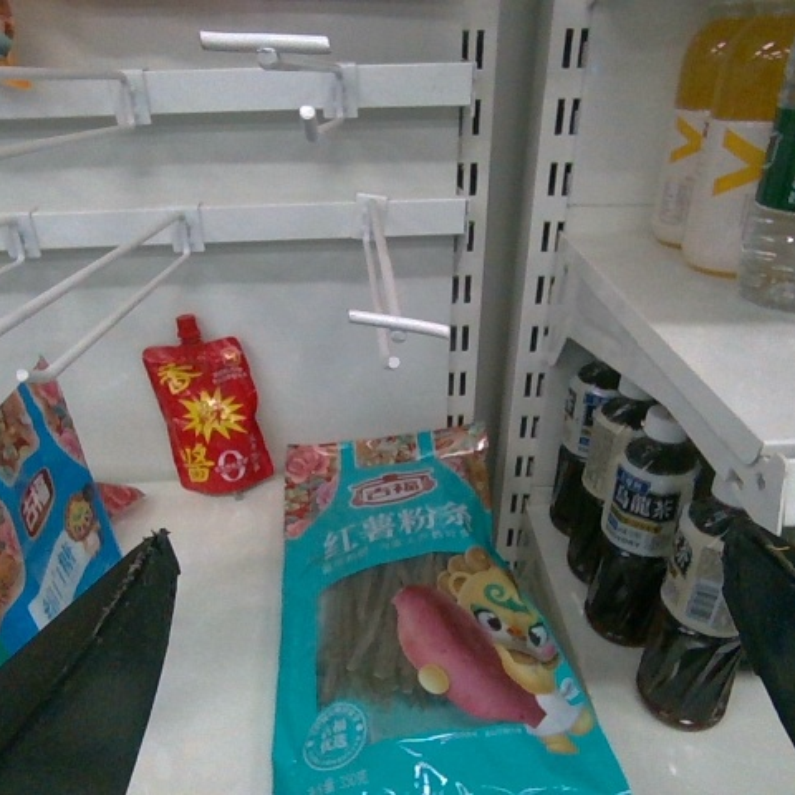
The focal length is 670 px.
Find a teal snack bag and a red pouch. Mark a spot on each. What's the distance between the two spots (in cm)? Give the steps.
Teal snack bag: at (419, 648), depth ≈ 43.1 cm
Red pouch: at (207, 416), depth ≈ 62.5 cm
Difference in the image plane ≈ 24.1 cm
Depth difference = 62.5 - 43.1 = 19.4 cm
Total distance = √(difference in the image plane² + depth difference²) = √(24.1² + 19.4²) = 30.9 cm
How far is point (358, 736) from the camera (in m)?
0.39
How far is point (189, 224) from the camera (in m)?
0.52
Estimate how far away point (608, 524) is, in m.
0.52
